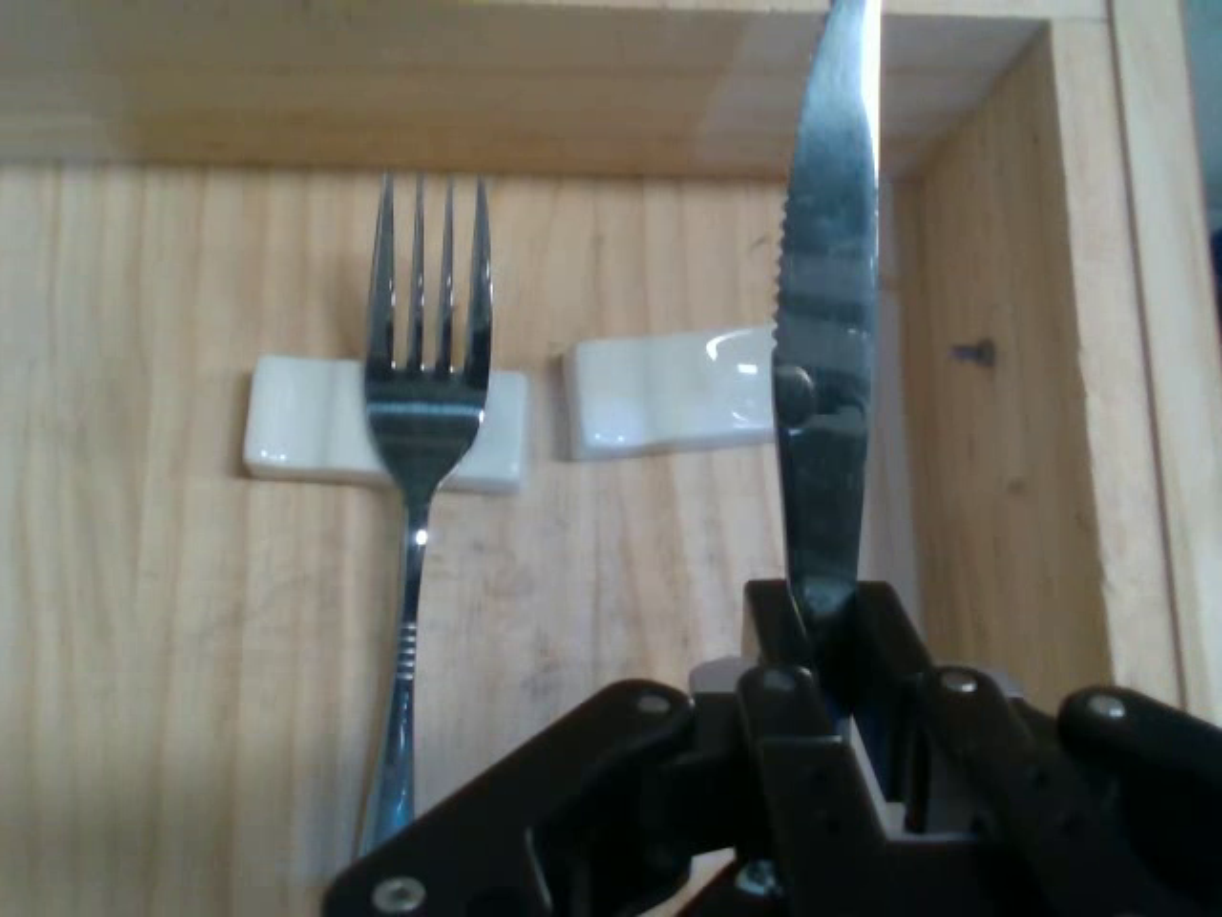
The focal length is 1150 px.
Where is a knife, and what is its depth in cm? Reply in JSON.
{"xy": [831, 383], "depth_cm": 17.2}
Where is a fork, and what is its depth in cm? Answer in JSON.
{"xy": [424, 440], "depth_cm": 30.3}
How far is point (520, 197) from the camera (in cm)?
34.0
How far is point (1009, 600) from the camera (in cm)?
28.7
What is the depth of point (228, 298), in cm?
32.6
